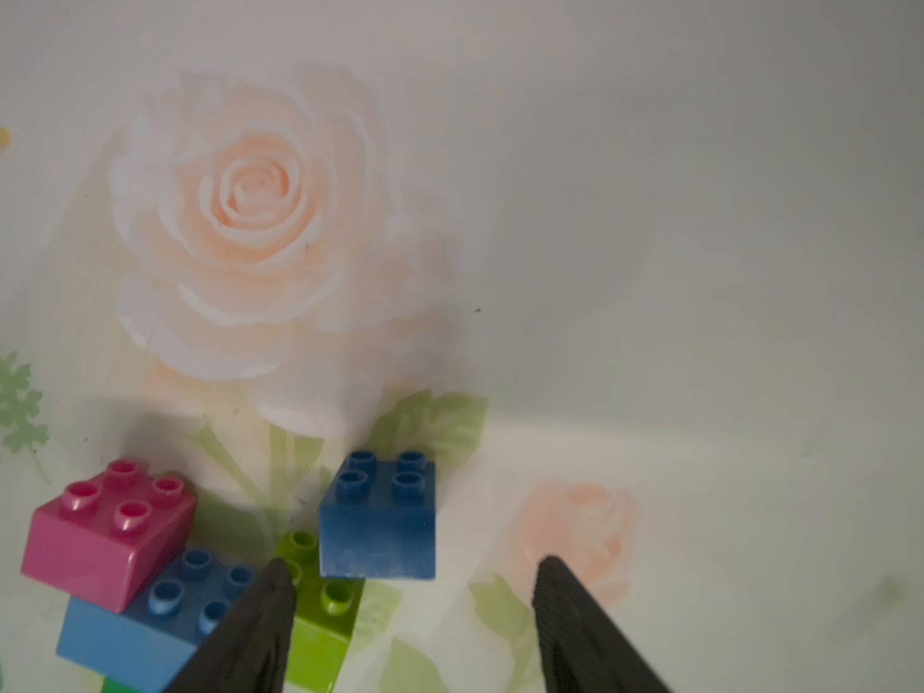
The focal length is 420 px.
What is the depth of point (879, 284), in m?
0.14
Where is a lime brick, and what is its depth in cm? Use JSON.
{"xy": [324, 618], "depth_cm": 13.0}
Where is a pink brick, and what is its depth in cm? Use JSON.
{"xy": [107, 536], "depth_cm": 13.1}
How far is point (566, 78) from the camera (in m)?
0.14
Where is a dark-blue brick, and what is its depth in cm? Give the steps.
Position in the image: (376, 526)
Opposite edges: (376, 579), (378, 459)
Span in pixels = sqrt((378 - 376)^2 + (579 - 459)^2) = 120 px
Physical span ≈ 3.5 cm
Distance = focal length * physical span / span in pixels = 420 * 3.5 / 120 = 12.2 cm
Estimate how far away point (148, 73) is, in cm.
14.3
